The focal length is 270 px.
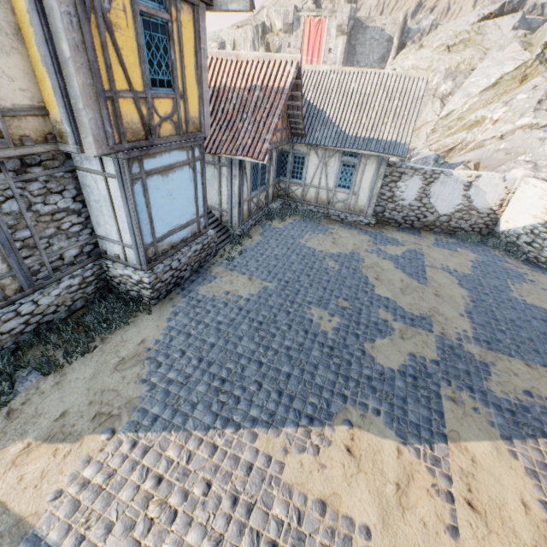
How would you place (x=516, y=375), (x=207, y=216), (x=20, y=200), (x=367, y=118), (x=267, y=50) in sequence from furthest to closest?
(x=267, y=50)
(x=367, y=118)
(x=207, y=216)
(x=516, y=375)
(x=20, y=200)

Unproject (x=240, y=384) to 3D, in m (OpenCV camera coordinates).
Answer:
(-0.72, 2.41, 5.96)

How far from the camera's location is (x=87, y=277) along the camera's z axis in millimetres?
7352

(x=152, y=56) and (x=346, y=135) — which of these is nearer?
(x=152, y=56)

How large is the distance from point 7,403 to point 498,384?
10.5m

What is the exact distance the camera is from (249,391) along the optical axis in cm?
584

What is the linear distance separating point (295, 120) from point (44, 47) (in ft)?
30.4

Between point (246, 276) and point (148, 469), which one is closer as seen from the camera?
point (148, 469)

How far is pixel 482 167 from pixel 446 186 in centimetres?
852

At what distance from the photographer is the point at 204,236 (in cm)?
939

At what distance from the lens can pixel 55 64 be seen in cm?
462

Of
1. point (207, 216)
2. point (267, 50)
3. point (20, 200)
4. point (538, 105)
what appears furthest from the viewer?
point (267, 50)

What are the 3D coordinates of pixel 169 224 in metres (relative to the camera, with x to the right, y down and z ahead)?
(-2.96, -1.40, 7.80)

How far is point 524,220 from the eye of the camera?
1230 cm

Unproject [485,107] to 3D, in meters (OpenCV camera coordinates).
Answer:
(19.41, -15.25, 25.09)

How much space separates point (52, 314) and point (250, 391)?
526 centimetres

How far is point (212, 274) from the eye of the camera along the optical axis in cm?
927

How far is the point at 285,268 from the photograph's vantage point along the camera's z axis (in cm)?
996

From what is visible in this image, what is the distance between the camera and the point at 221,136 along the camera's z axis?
32.3 feet

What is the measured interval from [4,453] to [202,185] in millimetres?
7469

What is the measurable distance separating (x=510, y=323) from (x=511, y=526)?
5976 mm

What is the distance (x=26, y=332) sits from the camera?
628 cm

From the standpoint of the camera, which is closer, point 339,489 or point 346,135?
point 339,489
